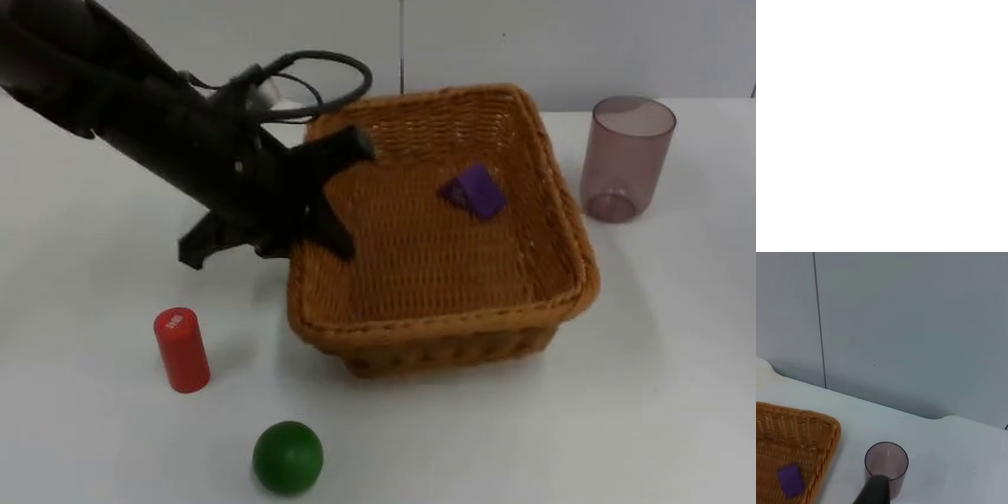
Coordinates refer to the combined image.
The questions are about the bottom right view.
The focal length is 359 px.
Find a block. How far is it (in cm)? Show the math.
Position in the image: (791, 480)
Edges: (786, 465), (796, 496)
Span in the image = √((796 - 786)² + (496 - 465)²) = 33 px
Real span ≈ 5.4 cm
Depth = focal length × real span / span in the image = 359 × 5.4 / 33 = 58.7 cm
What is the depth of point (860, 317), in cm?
63.9
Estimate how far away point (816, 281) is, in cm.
60.9
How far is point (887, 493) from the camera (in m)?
0.102
